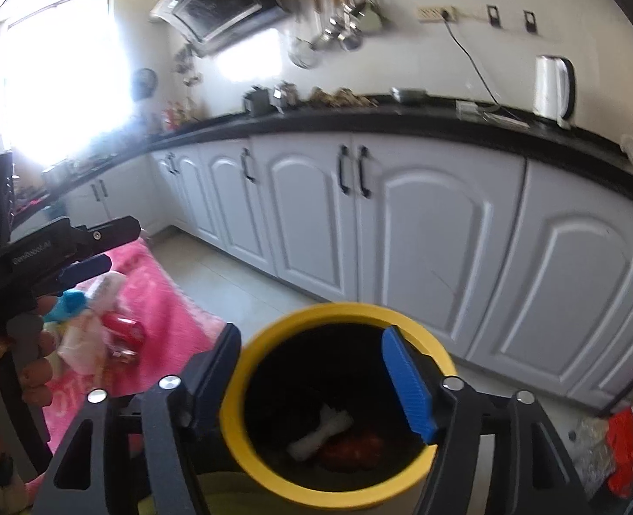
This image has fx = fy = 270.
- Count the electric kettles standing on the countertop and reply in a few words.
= One electric kettle
- Is point (287, 342) nearer to the point the photo was taken from than point (241, 403)?
= no
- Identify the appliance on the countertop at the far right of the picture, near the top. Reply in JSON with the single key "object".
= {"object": "electric kettle"}
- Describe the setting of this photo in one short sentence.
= This is a kitchen with white cabinets and a dark countertop.
- Depth of point (124, 157) from the viewer? In centimeters, please. No need to be exact. Just the number.
= 139
- How far is the red can at (124, 327) from me, looking through this camera? In centimeters, please. No need to be exact. Just the number.
= 26
- depth of point (239, 365)
In centimeters, please. No need to be exact. Just the number.
= 31
